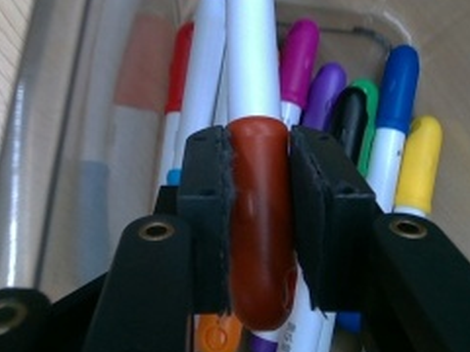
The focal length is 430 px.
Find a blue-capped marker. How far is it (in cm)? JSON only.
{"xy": [400, 77], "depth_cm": 20.3}
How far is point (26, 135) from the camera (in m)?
0.07
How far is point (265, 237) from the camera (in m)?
0.09
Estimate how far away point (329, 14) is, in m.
0.23
